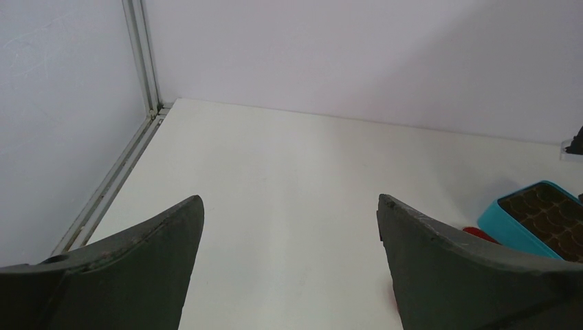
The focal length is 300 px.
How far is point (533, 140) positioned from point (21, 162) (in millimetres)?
1089

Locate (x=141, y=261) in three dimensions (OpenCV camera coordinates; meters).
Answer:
(-0.045, 0.028, 0.087)

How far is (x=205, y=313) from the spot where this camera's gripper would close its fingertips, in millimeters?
298

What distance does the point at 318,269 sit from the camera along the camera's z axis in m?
0.43

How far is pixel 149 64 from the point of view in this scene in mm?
656

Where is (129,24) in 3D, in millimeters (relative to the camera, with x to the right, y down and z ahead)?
(-328, -284, 586)

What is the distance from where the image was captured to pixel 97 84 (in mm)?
513

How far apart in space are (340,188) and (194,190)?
0.27 meters

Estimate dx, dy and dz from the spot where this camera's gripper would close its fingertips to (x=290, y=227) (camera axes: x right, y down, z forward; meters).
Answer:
(-0.003, 0.082, 0.336)

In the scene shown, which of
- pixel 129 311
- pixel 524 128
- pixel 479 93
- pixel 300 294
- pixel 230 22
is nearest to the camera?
pixel 129 311

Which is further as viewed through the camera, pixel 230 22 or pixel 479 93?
pixel 479 93

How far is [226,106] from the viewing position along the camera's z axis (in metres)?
0.72

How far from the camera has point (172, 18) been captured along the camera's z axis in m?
0.60

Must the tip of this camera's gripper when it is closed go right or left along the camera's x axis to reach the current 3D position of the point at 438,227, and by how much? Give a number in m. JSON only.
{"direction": "right", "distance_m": 0.050}

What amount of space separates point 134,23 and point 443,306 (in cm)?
70.4

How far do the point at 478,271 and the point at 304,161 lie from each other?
0.54 m

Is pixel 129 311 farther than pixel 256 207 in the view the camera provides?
No

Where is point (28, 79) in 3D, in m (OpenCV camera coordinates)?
(-0.336, -0.110, 0.372)

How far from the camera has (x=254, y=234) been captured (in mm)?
465

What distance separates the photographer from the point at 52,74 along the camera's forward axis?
411mm

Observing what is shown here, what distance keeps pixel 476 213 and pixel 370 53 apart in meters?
0.39

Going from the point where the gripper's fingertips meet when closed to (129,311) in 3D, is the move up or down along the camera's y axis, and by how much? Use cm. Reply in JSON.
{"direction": "down", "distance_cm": 2.2}

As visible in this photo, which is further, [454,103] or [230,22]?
[454,103]

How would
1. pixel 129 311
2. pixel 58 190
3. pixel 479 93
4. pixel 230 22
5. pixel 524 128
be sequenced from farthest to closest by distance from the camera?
pixel 524 128 > pixel 479 93 > pixel 230 22 > pixel 58 190 > pixel 129 311

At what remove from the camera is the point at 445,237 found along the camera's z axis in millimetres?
89

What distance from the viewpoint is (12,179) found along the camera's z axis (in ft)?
1.20

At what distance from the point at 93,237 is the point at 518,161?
0.90m
